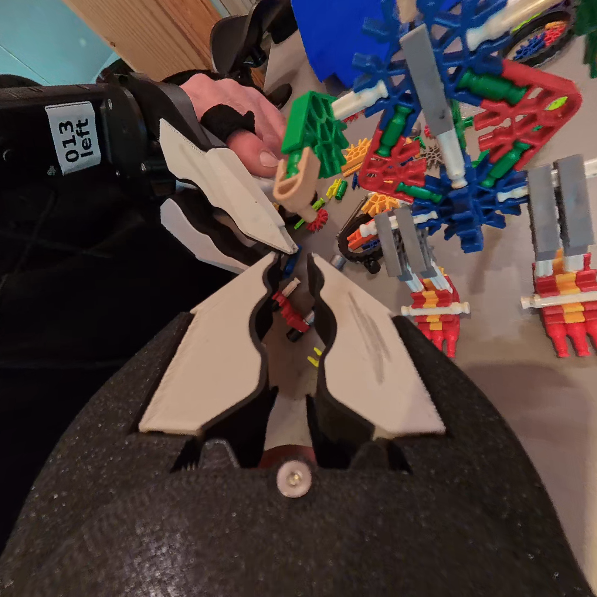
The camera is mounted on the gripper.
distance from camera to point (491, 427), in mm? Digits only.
65

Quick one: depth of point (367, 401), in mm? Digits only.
70

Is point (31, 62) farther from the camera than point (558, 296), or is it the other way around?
point (31, 62)

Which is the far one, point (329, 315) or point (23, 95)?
point (23, 95)

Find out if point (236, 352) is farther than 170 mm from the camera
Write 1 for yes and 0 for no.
0

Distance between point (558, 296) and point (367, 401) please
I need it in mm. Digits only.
111

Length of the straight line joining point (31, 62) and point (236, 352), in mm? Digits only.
3711

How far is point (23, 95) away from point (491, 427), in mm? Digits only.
243

